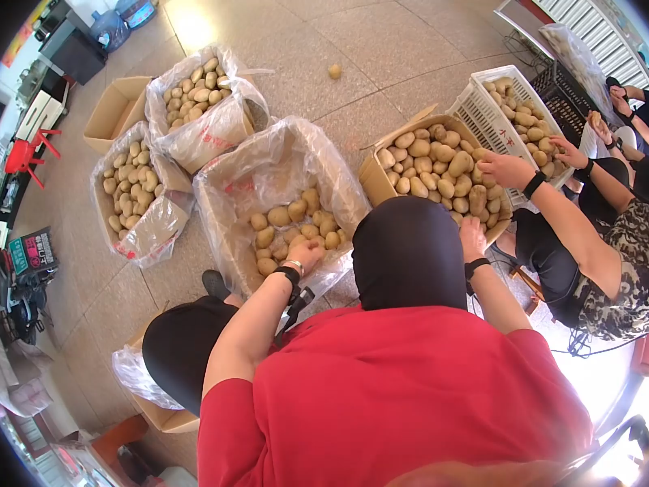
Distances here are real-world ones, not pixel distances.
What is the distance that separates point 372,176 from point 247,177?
1.274 feet

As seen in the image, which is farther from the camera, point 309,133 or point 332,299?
point 332,299

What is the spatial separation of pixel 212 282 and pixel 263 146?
457 millimetres

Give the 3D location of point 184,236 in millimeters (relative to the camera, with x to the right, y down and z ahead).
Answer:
(-520, -28, 820)

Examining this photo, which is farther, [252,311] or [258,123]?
[258,123]

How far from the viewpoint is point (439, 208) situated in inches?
12.88

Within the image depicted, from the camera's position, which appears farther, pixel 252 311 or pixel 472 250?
pixel 472 250

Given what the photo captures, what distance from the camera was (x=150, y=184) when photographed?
66.4cm

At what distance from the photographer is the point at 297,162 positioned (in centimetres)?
70.2

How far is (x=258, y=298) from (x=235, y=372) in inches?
5.60

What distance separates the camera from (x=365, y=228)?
36.5cm

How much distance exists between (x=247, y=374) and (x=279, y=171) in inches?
25.91

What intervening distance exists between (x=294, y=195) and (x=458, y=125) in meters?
0.567

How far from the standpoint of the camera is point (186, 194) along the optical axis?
0.712m

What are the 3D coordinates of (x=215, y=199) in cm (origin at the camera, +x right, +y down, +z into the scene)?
(-29.1, -11.6, 61.0)

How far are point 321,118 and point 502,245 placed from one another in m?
0.814

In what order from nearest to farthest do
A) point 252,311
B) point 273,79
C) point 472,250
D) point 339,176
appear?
point 252,311
point 472,250
point 339,176
point 273,79

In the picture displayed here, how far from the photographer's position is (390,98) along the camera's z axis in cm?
83.9

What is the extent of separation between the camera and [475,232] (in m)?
0.522

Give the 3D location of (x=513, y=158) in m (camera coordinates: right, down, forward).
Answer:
(0.382, -0.174, 0.376)

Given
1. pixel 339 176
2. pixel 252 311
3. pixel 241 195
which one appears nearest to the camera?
pixel 252 311

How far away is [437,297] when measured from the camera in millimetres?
326

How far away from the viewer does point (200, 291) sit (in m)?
0.802
